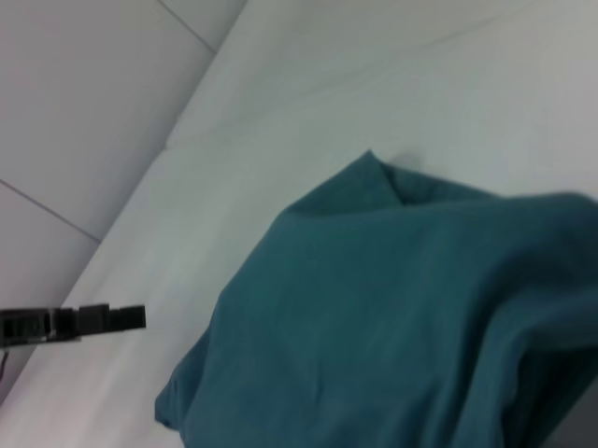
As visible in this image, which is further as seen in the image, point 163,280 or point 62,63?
point 62,63

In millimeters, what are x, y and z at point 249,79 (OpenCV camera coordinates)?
(-77, -205, 790)

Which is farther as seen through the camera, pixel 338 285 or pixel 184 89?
pixel 184 89

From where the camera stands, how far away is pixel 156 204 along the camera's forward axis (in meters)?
0.77

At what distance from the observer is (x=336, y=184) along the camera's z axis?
42.8 cm

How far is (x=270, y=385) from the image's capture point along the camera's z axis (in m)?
0.28

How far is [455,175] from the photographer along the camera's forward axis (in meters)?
0.36

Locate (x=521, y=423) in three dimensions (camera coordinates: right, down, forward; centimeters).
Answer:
(8.6, 7.7, 22.5)

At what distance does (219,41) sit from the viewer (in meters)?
1.03

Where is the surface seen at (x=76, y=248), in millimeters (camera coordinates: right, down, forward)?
(-354, 34, 887)

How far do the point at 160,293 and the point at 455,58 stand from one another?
14.55 inches

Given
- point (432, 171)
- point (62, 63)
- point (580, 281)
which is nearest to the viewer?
point (580, 281)

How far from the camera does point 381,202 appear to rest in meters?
0.39

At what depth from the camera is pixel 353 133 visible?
19.33 inches

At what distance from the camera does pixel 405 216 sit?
0.892 ft

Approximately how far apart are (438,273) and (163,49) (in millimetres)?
845

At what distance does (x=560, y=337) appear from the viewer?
20.2 centimetres

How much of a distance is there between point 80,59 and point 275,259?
27.44 inches

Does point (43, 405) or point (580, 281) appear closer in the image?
point (580, 281)

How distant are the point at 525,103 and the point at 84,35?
74.5 cm

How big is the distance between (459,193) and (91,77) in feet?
2.38

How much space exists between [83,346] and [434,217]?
54.1 centimetres

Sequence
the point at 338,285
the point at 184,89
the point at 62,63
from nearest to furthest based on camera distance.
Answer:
the point at 338,285 < the point at 62,63 < the point at 184,89
